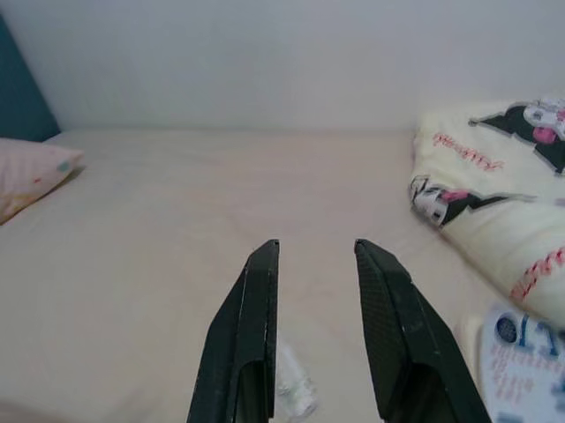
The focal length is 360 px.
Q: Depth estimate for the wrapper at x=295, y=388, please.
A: approx. 44.4 cm
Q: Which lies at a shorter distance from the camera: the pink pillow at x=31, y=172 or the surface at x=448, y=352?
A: the surface at x=448, y=352
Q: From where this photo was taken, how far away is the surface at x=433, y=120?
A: approx. 85.0 cm
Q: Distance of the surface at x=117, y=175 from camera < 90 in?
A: yep
